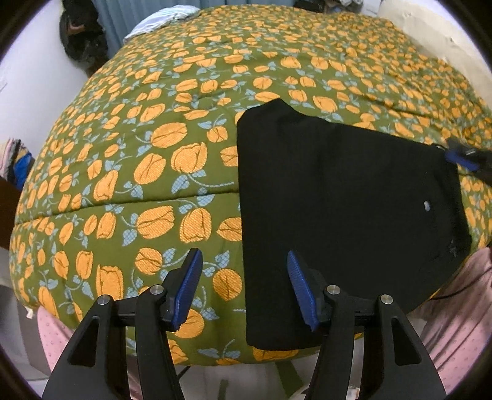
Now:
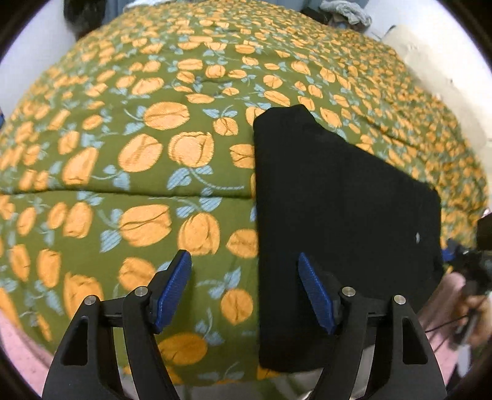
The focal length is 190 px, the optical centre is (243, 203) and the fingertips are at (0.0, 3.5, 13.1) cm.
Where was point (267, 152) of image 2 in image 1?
[248, 148]
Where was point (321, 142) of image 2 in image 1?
[298, 130]
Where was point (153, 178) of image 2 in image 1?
[160, 187]
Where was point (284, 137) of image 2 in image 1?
[262, 132]
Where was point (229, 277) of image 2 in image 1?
[220, 258]
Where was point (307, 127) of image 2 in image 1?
[283, 119]
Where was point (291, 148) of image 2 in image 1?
[269, 140]
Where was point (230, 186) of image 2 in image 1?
[221, 183]
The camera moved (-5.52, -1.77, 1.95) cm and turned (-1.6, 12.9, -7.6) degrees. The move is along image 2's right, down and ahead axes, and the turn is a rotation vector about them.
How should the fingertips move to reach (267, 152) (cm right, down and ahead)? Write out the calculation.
Same point in image 1: (248, 148)
Lens distortion: small
Corrected for the turn = (248, 148) rotated by (1.6, -12.9, 7.6) degrees = (213, 140)
Shift in x = 213 - 267 = -54 px
Pixels from centre = 213 - 243 = -30 px
Depth = (focal length × move right - pixels from centre × move ahead) / shift = (190 × (-5.52) - (-30) × 1.95) / (-54) = (-1048.8 - (-58.5)) / (-54) = -990.3 / (-54) = 18.3 cm
Right of the camera ≈ 2.4 cm
Down from the camera ≈ -5.1 cm
From the fingertips = (right, down, depth) - fingertips = (2.4, -5.1, 18.3) - (0.0, 3.5, 13.1) = (2.4, -8.6, 5.2) cm
Would the fingertips close on that exact spot? no
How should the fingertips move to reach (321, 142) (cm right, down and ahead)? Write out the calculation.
Same point in image 1: (298, 130)
Lens distortion: significant, but it mostly cancels in the depth
Corrected for the turn = (298, 130) rotated by (1.6, -12.9, 7.6) degrees = (263, 132)
Shift in x = 263 - 321 = -58 px
Pixels from centre = 263 - 243 = 20 px
Depth = (focal length × move right - pixels from centre × move ahead) / shift = (190 × (-5.52) - 20 × 1.95) / (-58) = (-1048.8 - 39) / (-58) = -1087.8 / (-58) = 18.8 cm
Right of the camera ≈ 8.5 cm
Down from the camera ≈ -6.6 cm
From the fingertips = (right, down, depth) - fingertips = (8.5, -6.6, 18.8) - (0.0, 3.5, 13.1) = (8.5, -10.1, 5.7) cm
Would the fingertips close on that exact spot? no
